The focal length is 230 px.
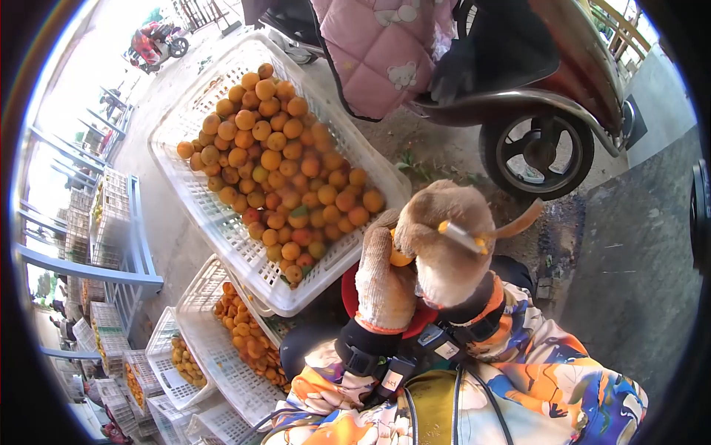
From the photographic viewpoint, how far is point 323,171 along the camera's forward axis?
56.9 centimetres

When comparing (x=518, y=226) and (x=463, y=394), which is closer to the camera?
(x=463, y=394)

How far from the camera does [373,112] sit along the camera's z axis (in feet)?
1.727

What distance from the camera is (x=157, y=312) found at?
38.24 inches

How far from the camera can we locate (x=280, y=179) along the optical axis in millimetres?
546

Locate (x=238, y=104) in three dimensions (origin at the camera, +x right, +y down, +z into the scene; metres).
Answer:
(-0.325, -0.297, 0.471)

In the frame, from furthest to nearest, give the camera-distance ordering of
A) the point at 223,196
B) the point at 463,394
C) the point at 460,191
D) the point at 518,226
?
the point at 518,226 > the point at 223,196 > the point at 463,394 > the point at 460,191

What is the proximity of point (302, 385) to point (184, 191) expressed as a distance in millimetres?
441

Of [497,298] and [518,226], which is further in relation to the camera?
[518,226]

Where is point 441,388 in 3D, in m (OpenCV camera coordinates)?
(0.108, 0.233, 0.234)

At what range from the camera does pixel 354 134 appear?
1.308 ft

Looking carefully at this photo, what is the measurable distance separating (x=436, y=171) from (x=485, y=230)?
0.742 metres

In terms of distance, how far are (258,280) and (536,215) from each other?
3.226 ft

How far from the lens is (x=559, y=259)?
2.251 feet

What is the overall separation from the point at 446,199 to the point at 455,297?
0.083 metres

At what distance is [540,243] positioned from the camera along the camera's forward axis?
0.714 meters

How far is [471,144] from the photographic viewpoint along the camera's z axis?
0.848 meters

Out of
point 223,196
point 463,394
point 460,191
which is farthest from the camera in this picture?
point 223,196

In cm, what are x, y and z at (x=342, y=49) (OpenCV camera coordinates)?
(-4.4, -35.6, 37.8)

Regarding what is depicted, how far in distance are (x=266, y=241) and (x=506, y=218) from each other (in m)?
0.815

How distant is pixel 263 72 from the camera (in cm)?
42.3

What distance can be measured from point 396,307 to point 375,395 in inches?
6.51
